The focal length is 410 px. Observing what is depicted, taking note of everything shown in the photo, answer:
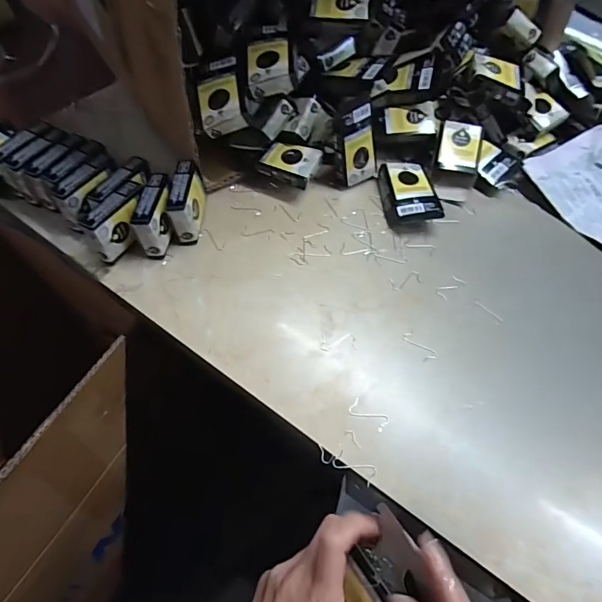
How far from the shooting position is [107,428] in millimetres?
466

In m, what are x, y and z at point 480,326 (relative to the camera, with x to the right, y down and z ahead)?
(0.188, 0.026, 0.431)

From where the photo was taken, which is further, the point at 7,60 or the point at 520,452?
the point at 7,60

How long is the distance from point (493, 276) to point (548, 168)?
189 mm

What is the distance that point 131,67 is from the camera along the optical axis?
0.503 meters

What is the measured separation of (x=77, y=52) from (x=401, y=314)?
669mm

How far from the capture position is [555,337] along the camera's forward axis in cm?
42.7

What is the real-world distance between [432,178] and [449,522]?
0.386 m

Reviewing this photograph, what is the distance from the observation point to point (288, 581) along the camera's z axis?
0.889ft

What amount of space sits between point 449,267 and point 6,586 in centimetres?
57.4

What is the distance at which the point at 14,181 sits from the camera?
17.52 inches

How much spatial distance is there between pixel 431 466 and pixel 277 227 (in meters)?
0.297

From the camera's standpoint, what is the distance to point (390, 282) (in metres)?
0.451

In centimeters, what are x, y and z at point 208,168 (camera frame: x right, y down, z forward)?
(-12.6, -18.0, 55.9)

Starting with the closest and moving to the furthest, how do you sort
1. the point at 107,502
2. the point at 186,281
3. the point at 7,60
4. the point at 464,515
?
1. the point at 464,515
2. the point at 186,281
3. the point at 107,502
4. the point at 7,60

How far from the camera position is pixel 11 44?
63.8cm

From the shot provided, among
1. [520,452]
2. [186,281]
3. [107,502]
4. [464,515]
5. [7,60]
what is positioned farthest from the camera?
[7,60]

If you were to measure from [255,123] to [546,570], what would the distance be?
514mm

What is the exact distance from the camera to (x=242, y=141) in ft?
1.662

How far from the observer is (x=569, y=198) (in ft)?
1.687

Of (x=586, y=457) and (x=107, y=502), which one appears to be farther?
(x=107, y=502)

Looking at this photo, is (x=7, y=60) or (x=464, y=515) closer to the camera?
(x=464, y=515)

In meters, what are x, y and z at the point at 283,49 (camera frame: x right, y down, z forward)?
(-0.019, -0.272, 0.445)
